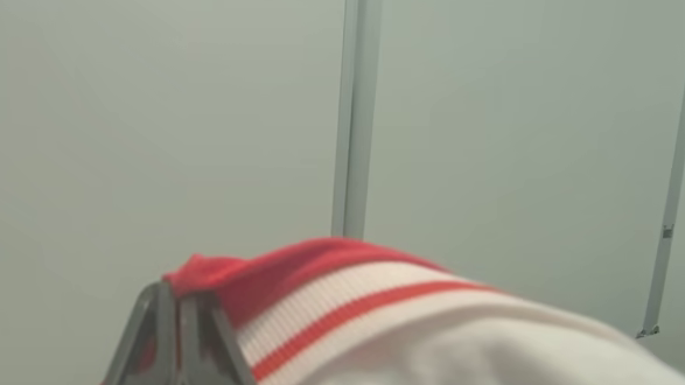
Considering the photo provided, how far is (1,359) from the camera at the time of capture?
0.607m

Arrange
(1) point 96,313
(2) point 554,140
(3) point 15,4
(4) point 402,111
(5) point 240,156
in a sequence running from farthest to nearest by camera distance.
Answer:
(2) point 554,140
(4) point 402,111
(5) point 240,156
(1) point 96,313
(3) point 15,4

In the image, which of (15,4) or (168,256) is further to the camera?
(168,256)

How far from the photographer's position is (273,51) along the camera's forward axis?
0.839 meters

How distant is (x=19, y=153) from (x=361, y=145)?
0.538m

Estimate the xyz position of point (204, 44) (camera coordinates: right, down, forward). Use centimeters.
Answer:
(-18.0, -19.7, 76.1)

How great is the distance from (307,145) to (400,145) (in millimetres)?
175

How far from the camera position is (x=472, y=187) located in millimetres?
1130

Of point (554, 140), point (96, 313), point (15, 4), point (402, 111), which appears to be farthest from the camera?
point (554, 140)

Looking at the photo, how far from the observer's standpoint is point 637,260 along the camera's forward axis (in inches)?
61.56

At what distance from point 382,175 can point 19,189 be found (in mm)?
576

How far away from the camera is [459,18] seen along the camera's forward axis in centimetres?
103.0

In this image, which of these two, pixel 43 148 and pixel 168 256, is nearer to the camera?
pixel 43 148

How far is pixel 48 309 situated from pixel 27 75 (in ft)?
0.941

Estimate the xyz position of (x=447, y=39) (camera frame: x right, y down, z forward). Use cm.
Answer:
(16.0, -24.4, 102.1)

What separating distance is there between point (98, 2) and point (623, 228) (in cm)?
127.6

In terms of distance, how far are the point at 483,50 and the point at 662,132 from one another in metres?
0.659

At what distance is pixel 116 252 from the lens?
0.702 m

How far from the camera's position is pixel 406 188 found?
3.371 feet

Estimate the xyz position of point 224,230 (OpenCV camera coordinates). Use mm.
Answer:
(-167, 53, 817)

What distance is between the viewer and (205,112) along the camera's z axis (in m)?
0.775

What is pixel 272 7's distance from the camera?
2.702 feet

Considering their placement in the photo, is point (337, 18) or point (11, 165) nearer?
point (11, 165)
